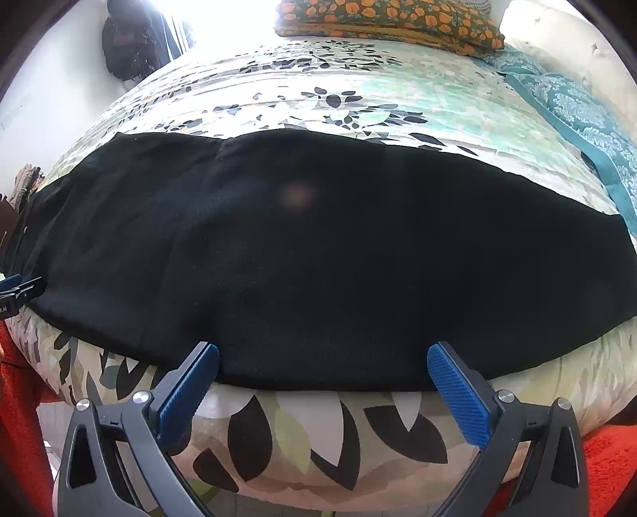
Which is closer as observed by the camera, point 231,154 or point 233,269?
point 233,269

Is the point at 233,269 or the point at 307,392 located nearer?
the point at 307,392

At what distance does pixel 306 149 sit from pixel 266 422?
0.18 metres

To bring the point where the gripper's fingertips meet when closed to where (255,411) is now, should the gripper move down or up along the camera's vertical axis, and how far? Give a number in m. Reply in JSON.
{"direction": "down", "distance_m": 0.027}

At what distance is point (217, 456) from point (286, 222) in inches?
5.42

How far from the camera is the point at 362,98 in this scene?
0.872ft

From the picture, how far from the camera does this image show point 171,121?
266 millimetres

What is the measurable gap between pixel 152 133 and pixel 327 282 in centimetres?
26.1

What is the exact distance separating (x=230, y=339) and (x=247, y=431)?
0.05 m

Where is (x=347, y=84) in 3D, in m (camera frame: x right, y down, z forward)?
(0.040, -0.299, 0.301)

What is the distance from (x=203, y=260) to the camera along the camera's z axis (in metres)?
0.13

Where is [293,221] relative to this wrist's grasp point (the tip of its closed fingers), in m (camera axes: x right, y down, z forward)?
(-0.018, -0.067, 0.013)

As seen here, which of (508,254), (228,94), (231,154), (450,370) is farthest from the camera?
(228,94)

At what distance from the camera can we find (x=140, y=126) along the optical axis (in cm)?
28.4

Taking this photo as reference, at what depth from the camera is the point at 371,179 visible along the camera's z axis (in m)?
0.16

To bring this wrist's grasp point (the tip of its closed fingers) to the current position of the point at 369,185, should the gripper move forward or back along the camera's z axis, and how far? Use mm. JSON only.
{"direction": "forward", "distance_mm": 26}

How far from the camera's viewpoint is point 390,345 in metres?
0.11

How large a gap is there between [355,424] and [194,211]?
0.536ft

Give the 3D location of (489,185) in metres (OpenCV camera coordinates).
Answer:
(0.134, -0.071, 0.154)

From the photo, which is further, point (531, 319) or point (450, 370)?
point (531, 319)

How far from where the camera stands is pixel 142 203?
0.16 meters

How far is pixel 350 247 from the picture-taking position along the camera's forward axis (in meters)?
0.13

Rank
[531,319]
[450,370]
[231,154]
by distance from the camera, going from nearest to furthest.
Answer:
1. [450,370]
2. [531,319]
3. [231,154]

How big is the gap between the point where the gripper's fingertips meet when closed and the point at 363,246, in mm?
56

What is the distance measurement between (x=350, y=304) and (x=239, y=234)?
77 mm

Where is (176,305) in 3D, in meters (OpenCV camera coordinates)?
(-0.081, 0.018, 0.119)

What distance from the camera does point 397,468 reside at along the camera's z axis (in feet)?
0.28
